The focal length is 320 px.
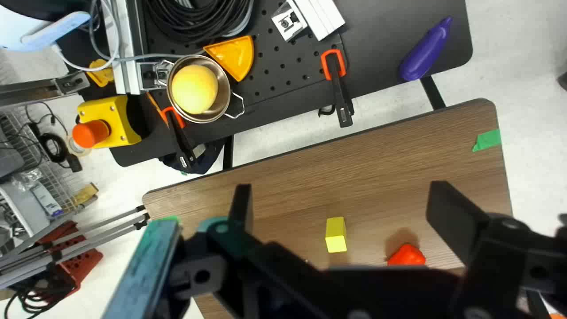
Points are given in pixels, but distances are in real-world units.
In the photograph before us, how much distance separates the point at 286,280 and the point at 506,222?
0.287ft

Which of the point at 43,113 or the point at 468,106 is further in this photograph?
the point at 43,113

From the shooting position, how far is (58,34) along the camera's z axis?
16.63 inches

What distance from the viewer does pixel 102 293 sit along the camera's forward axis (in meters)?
1.858

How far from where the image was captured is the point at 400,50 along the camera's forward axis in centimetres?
44.7

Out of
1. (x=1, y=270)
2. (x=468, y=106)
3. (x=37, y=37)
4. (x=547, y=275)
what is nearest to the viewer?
(x=547, y=275)

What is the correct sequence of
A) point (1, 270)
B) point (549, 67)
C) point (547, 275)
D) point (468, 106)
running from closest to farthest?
point (547, 275) < point (468, 106) < point (549, 67) < point (1, 270)

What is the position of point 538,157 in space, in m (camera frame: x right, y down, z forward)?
(0.904, -0.010, 1.161)

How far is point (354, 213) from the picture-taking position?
1.888 ft

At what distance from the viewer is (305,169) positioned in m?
0.560

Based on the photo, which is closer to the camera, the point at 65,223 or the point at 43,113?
the point at 43,113

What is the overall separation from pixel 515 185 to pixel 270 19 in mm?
1198

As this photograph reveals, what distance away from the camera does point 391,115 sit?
121.9cm

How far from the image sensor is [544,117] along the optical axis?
111.0cm

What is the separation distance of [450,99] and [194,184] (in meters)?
0.972

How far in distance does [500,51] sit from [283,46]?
955 millimetres

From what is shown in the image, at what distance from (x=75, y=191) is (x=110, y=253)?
0.378m

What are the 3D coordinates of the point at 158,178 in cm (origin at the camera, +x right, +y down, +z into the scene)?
(-58.3, 8.3, 150.2)

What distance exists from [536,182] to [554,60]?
1.419 ft

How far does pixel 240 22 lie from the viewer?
439 millimetres

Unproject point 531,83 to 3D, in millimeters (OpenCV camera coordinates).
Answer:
(818, -259, 1081)

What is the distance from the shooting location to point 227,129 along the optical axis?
536mm

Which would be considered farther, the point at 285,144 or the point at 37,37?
the point at 285,144
